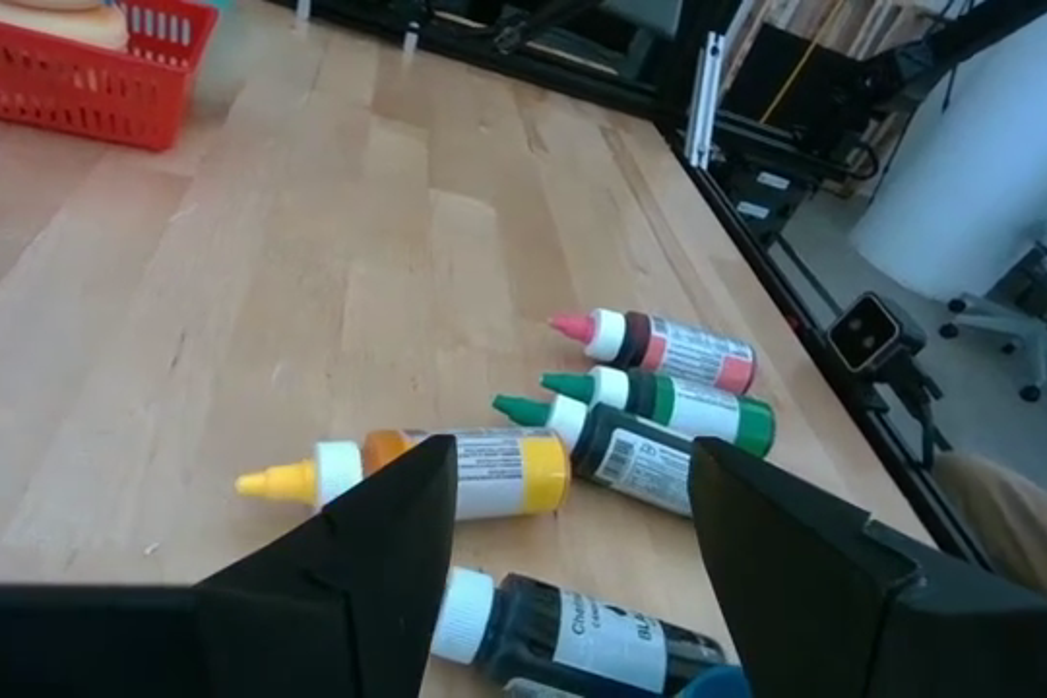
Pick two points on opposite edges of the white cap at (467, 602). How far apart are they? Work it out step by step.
True size: about 2.8 cm
Opposite edges: (453, 659), (475, 571)
Size in the image = sqrt((475 - 453)^2 + (659 - 571)^2) = 91 px
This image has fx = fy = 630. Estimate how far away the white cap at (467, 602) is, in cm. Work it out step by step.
Depth = focal length * true size / size in the image = 630 * 2.8 / 91 = 19.4 cm
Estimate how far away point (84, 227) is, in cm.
30.4
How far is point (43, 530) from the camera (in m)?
0.199
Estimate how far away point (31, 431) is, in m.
0.221
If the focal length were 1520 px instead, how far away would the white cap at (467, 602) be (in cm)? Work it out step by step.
Depth = focal length * true size / size in the image = 1520 * 2.8 / 91 = 46.8 cm
